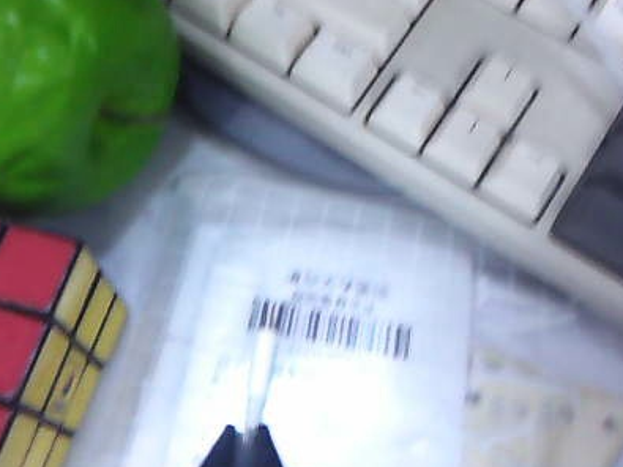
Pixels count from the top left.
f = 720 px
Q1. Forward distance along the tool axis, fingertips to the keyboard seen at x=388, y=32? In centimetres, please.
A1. Approximately 14.9 centimetres.

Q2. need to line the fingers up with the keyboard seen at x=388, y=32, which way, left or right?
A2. Right.

